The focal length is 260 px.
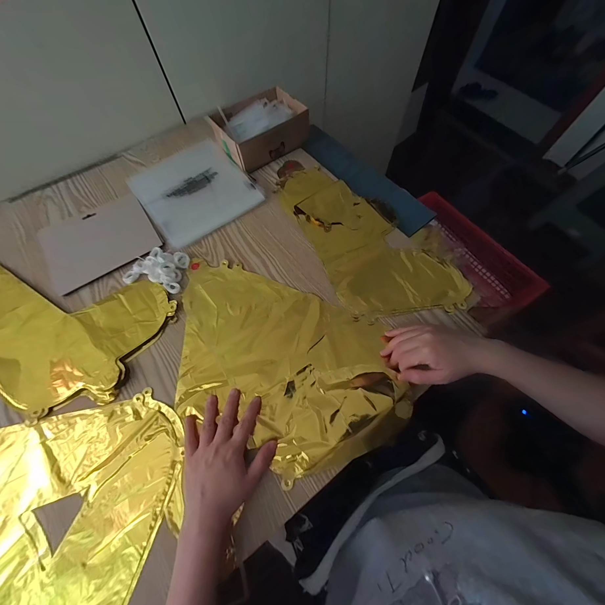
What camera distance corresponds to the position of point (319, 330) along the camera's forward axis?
42.5cm

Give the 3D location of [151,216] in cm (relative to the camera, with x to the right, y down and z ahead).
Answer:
(-30.9, -17.6, 53.1)

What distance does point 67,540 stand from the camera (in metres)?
0.322

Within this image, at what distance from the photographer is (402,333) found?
1.261ft

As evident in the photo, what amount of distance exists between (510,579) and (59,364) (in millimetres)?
587

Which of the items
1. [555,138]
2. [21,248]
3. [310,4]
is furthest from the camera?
[555,138]

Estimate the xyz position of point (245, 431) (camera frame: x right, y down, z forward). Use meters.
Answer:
(-0.078, 0.175, 0.352)

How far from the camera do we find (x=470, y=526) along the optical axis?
238 mm

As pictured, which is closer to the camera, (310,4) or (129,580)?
(129,580)

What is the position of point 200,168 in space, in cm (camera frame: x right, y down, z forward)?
(-22.4, -29.4, 57.1)

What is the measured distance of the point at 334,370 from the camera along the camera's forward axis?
15.48 inches

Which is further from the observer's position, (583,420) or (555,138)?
(555,138)

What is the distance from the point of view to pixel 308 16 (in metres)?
0.719

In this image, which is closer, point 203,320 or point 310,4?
point 203,320

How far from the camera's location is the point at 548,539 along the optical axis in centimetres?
20.1

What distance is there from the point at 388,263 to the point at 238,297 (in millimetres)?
276

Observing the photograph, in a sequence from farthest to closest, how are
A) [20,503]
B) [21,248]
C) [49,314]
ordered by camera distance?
1. [21,248]
2. [49,314]
3. [20,503]

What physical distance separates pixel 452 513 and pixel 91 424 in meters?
0.471

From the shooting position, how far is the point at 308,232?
51.0 cm

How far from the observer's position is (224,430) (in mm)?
351

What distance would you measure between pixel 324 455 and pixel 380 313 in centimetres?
23.2

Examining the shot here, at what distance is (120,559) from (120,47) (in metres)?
0.846

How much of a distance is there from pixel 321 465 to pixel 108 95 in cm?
81.4
